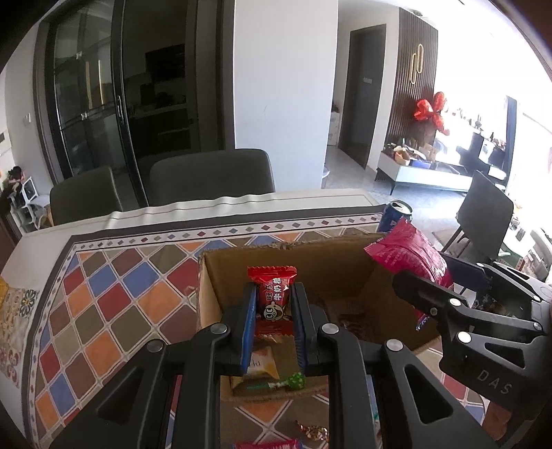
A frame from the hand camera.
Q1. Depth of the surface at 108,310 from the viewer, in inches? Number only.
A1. 11.4

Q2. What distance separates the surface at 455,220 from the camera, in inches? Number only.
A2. 72.4

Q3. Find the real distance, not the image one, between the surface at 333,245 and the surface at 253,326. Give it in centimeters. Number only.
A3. 16.3

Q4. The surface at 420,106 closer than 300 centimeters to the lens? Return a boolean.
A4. true

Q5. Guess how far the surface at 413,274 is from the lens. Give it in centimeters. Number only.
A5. 10.5

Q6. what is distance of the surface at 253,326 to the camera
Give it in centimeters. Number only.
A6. 9.1

